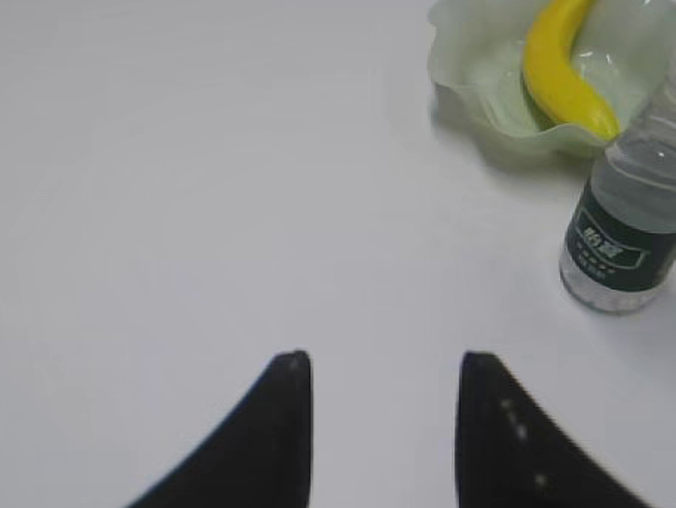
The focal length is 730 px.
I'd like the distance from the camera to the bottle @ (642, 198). 33.1 centimetres
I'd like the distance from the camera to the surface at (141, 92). 55.5 centimetres
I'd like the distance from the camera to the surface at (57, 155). 50.9 centimetres
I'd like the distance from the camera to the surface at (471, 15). 55.7 centimetres
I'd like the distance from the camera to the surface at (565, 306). 41.8 centimetres
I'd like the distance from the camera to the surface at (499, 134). 48.9 centimetres
